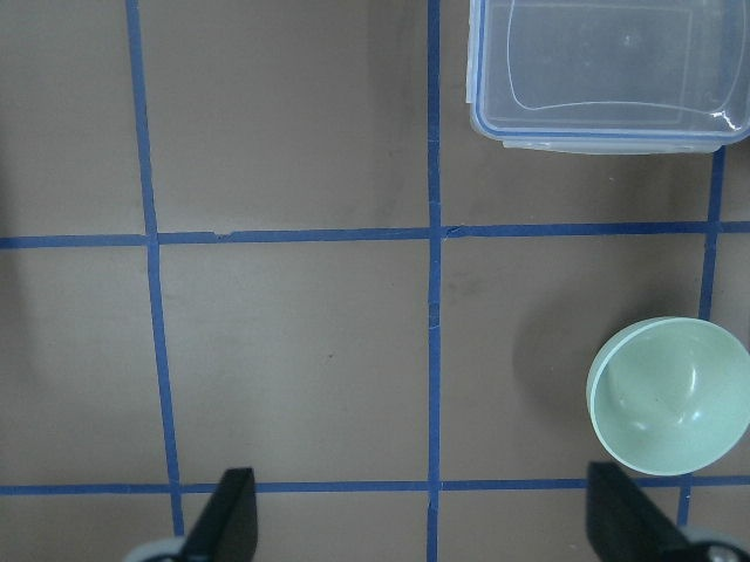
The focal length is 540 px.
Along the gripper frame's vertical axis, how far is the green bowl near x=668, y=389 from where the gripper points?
down 70 mm
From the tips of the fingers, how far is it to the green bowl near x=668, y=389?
~412 mm
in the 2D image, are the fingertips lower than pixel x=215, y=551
no
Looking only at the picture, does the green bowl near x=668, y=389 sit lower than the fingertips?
no
